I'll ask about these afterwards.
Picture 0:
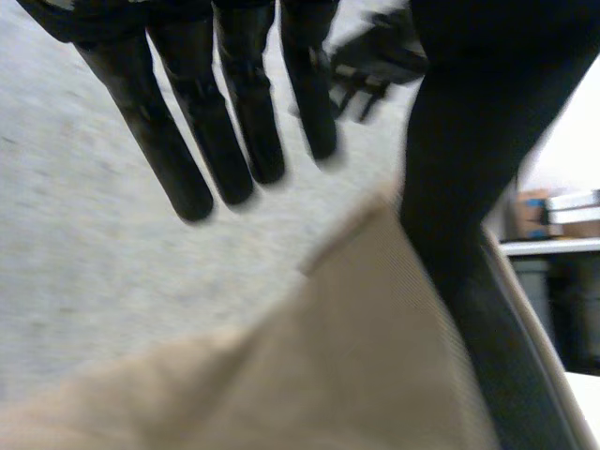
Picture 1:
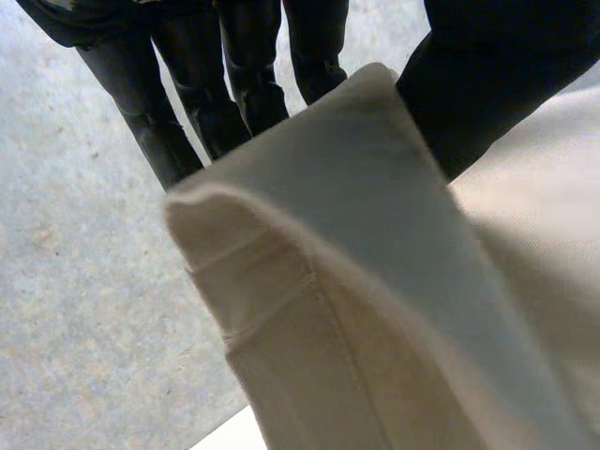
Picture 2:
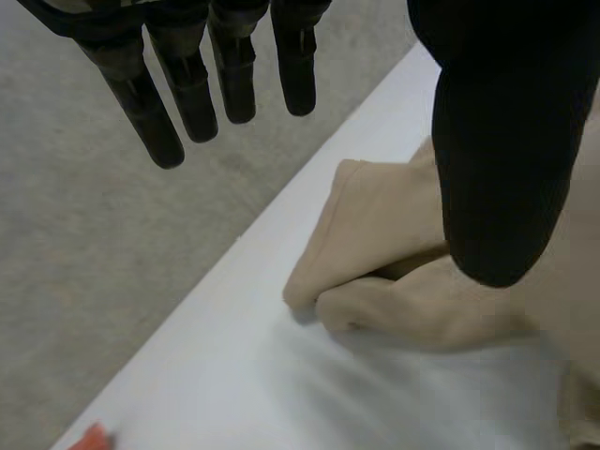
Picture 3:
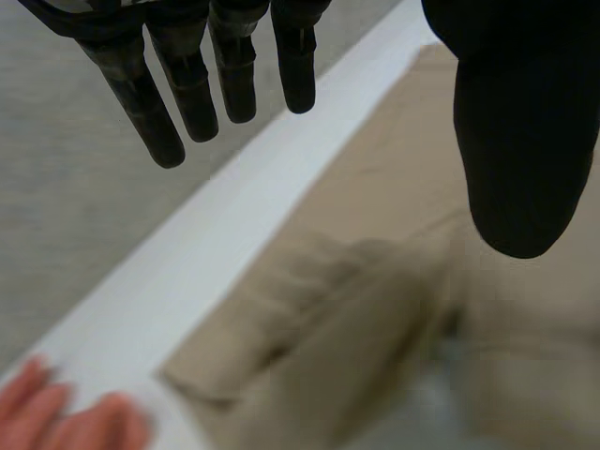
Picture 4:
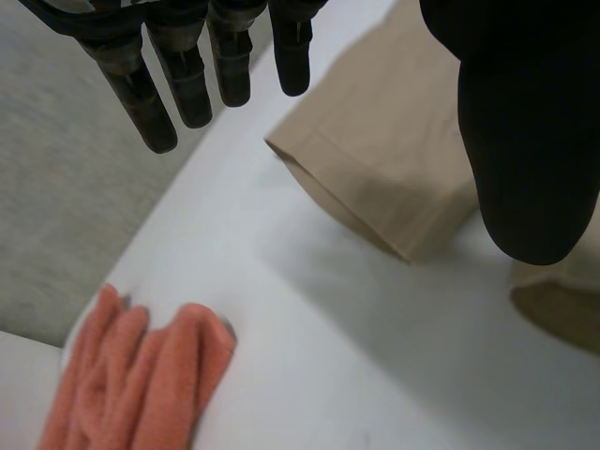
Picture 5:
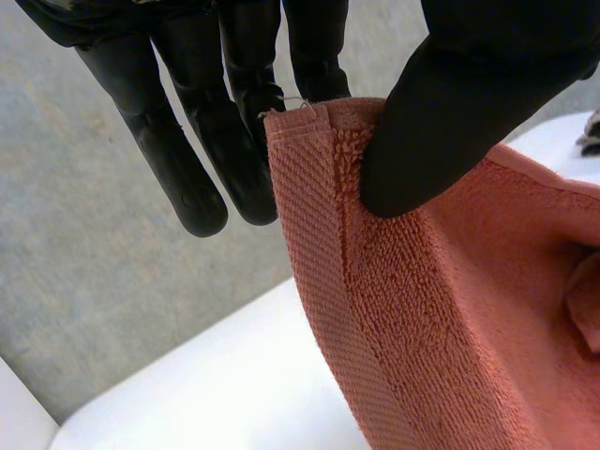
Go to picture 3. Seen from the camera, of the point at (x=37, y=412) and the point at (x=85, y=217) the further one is the point at (x=85, y=217).
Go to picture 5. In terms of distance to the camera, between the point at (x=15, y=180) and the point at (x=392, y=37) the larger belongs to the point at (x=392, y=37).
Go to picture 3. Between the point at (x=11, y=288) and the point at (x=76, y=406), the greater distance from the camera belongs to the point at (x=11, y=288).
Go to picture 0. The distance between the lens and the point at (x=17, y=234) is 20.8 inches.
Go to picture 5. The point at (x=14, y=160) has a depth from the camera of 22.6 inches.
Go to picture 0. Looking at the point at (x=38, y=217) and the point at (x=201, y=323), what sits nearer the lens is the point at (x=38, y=217).
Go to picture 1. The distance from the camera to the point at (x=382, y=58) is 33.1 inches.
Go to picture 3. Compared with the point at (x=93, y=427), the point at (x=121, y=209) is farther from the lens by 14.8 inches.
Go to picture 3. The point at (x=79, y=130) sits 23.2 inches from the camera.
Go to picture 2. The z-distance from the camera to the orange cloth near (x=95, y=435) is 15.8 inches.
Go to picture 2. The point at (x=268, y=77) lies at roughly 27.5 inches from the camera.
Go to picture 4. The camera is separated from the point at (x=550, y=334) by 5.9 inches.
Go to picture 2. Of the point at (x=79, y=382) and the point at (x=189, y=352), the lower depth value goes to the point at (x=189, y=352).
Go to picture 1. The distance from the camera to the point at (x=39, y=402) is 20.5 inches.
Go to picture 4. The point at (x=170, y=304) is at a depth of 15.7 inches.
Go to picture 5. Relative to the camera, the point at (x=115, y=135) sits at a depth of 24.2 inches.
